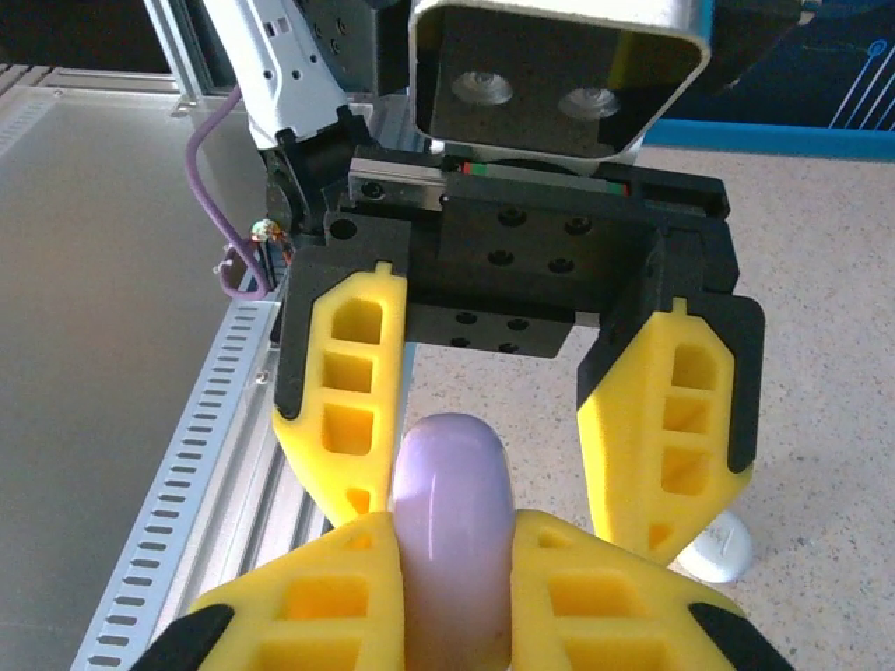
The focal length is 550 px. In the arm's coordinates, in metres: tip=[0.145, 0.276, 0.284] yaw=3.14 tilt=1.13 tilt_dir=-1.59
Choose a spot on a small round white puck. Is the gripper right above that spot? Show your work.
Small round white puck: pixel (719, 555)
Going straight down, the gripper lands at: (457, 544)
Error right in the image ≈ 0.174 m
Error up in the image ≈ 0.075 m (measured parallel to the ground, though from here the point appears below the landing spot)
Image right, in the arm's axes = (cos(yaw), sin(yaw)) = (cos(3.14), sin(3.14)) = (-1.000, 0.002)
Image up, in the arm's axes = (-sin(yaw), cos(yaw)) = (-0.002, -1.000)
Move = error right × image right + error up × image up = 0.174 × (-1.000, 0.002) + 0.075 × (-0.002, -1.000) = (-0.174, -0.075) m
Goal = tip + move = (0.145, 0.276) + (-0.174, -0.075) = (-0.029, 0.201) m
Length of the move = √((-0.174)² + (-0.075)²) = 0.189 m
Lined up (within 0.02 m)? 0.189 ≥ 0.02, so no
